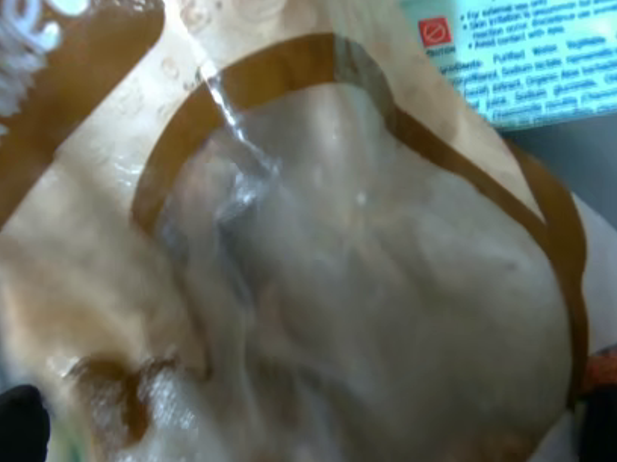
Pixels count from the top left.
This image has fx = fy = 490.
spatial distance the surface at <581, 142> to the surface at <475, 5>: 47mm
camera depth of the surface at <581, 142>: 112mm
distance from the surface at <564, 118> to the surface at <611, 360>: 43mm
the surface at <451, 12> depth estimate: 84mm
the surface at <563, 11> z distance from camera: 82mm
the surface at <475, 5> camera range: 83mm
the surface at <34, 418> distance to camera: 88mm
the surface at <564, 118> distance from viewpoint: 85mm
